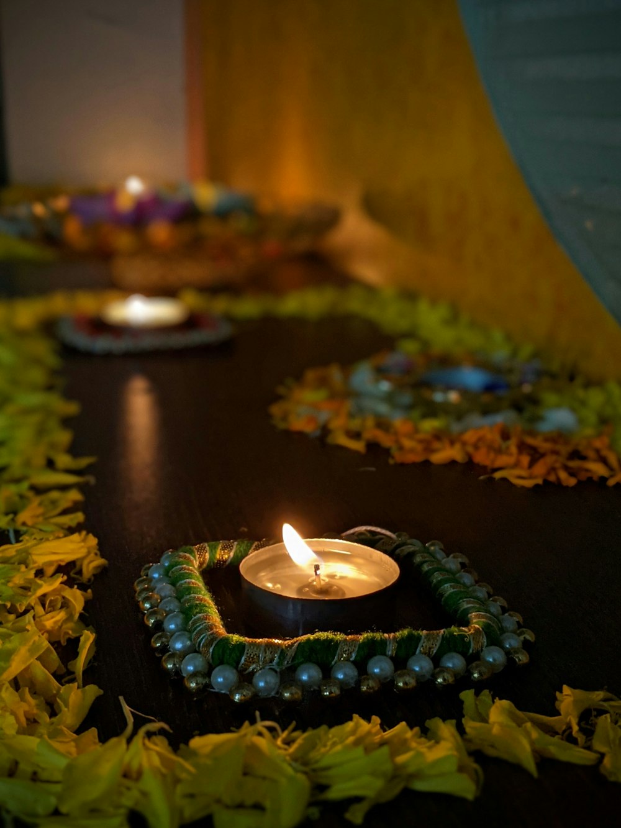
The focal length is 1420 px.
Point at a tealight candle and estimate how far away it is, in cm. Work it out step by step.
Location: (317, 579)
Edges: (243, 578), (394, 581)
Apparent size = √((394 − 243)² + (581 − 578)²) = 151 px
True size ≈ 3.7 cm
Depth = focal length × true size / apparent size = 1420 × 3.7 / 151 = 34.8 cm
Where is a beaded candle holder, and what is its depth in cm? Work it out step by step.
Location: (320, 649)
Edges: (148, 626), (531, 633)
Apparent size = √((531 − 148)² + (633 − 626)²) = 383 px
True size ≈ 8.9 cm
Depth = focal length × true size / apparent size = 1420 × 8.9 / 383 = 33.0 cm
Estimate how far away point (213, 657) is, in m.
0.324
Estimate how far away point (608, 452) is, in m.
0.461
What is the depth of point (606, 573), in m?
0.381
